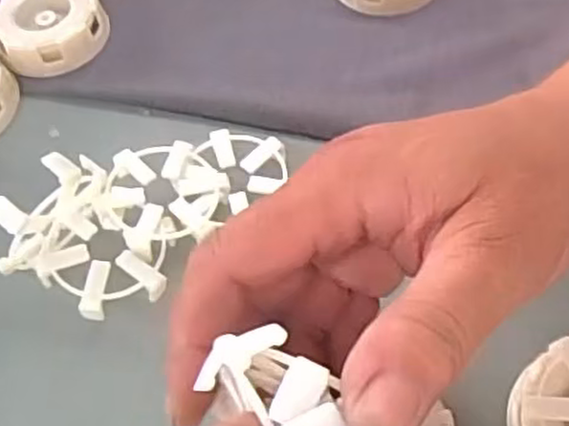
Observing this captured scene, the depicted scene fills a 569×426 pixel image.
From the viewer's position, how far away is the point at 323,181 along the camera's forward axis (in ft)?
0.65

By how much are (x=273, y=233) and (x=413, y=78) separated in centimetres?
20.8

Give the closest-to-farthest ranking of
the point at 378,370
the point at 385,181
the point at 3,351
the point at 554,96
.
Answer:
1. the point at 378,370
2. the point at 385,181
3. the point at 554,96
4. the point at 3,351

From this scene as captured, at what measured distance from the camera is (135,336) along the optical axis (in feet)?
1.02

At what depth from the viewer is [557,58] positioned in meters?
0.37

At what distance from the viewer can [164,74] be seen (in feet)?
1.24

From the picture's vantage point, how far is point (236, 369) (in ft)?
0.58

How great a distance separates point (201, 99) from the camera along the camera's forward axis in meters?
0.37

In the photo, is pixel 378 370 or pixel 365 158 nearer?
pixel 378 370

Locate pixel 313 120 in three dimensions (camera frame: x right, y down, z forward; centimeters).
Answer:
(1.5, -4.7, 36.5)

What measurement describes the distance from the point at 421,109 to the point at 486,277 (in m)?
0.20

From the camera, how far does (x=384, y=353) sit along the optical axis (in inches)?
6.49

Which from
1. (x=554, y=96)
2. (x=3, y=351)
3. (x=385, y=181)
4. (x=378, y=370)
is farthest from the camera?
(x=3, y=351)

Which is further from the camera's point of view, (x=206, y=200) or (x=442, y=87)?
(x=442, y=87)

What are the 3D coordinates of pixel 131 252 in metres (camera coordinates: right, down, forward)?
(-0.067, 0.017, 0.313)

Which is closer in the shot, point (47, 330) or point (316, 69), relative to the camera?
point (47, 330)

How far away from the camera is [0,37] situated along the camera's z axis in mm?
379

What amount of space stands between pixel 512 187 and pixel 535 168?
0.01 meters

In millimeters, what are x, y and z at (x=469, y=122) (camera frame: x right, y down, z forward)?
(53, -26, 203)

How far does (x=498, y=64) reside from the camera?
37.4 centimetres

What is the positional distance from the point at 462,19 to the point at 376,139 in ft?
0.73

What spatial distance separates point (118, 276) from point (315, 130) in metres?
0.12

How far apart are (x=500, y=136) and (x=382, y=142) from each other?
0.03m
